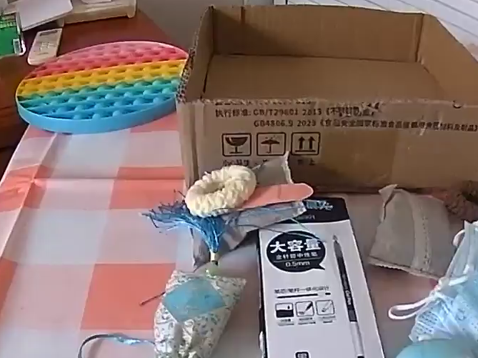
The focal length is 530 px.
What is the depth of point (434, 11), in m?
0.714
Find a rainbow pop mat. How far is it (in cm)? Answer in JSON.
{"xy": [103, 84], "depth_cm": 52.1}
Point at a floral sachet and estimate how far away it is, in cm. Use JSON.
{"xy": [192, 324], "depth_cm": 28.5}
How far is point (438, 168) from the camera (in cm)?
38.7
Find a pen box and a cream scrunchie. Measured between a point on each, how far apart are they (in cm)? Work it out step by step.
Pen box: at (317, 306), depth: about 29.8 cm
Cream scrunchie: at (221, 191), depth: about 33.2 cm
Gap across the image: about 8.8 cm
Depth gap = 33.2 - 29.8 = 3.4 cm
Straight-line distance = sqrt(gap across the image^2 + depth gap^2) = sqrt(8.8^2 + 3.4^2) = 9.4 cm
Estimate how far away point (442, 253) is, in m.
0.343
